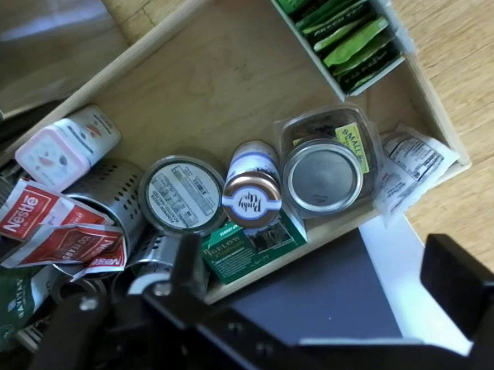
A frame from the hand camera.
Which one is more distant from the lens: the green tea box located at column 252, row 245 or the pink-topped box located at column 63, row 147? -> the green tea box
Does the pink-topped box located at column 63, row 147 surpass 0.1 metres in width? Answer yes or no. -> no
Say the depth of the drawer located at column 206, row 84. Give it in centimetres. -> 54.0 centimetres
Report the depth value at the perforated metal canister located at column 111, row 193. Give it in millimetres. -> 499 millimetres
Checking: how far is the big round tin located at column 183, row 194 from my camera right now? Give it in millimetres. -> 534 millimetres
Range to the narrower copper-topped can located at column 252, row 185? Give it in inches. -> 17.5 inches
